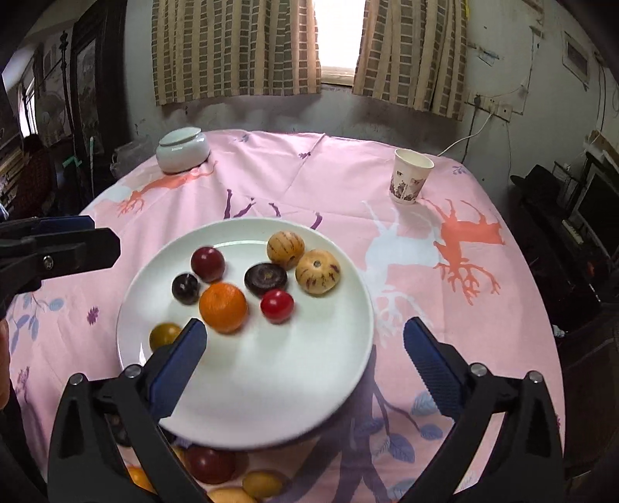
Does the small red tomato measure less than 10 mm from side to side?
No.
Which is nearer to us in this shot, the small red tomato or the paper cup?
The small red tomato, I think.
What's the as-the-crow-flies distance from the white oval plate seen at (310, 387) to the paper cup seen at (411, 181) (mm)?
Close to 335 mm.
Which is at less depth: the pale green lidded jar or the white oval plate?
Should be the white oval plate.
